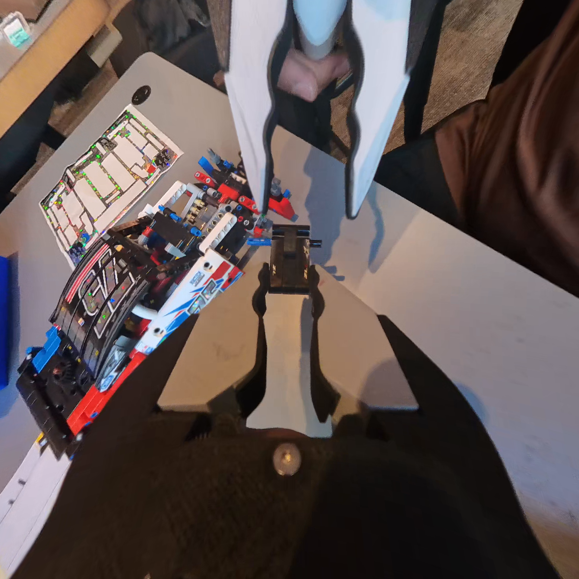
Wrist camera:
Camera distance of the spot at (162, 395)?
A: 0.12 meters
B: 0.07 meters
B: 0.07 meters
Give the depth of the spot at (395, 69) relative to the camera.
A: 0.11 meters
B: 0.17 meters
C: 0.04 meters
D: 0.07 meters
A: 0.11 meters
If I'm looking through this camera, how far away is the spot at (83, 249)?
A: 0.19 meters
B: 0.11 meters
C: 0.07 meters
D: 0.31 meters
D: 0.31 meters
